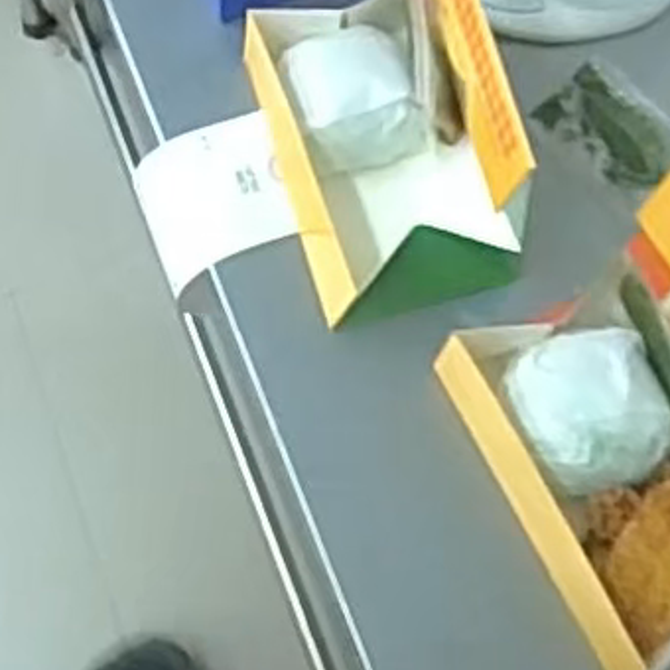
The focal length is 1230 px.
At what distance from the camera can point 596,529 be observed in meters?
0.63

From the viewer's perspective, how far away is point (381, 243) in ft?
2.24

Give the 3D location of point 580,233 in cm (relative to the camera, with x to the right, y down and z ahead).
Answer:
(13.6, -5.7, 68.9)

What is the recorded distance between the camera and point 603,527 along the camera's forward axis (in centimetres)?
62.2

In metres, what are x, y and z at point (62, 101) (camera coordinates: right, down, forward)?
(-0.386, -0.330, 1.699)

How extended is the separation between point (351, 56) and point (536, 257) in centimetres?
15.1

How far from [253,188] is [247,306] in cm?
6.7

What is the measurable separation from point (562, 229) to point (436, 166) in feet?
0.26

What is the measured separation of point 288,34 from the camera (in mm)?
674

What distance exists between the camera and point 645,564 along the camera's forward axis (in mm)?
599

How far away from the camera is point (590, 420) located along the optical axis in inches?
24.16

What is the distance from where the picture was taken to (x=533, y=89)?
2.326 ft

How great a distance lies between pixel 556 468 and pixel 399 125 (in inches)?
7.84

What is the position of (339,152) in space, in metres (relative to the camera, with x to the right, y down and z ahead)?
(0.003, -0.099, 0.663)

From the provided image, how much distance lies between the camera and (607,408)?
613mm

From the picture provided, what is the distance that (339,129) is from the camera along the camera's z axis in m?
0.66

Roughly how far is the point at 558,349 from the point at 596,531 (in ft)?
0.29

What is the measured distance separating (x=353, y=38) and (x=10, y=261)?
1.13 meters
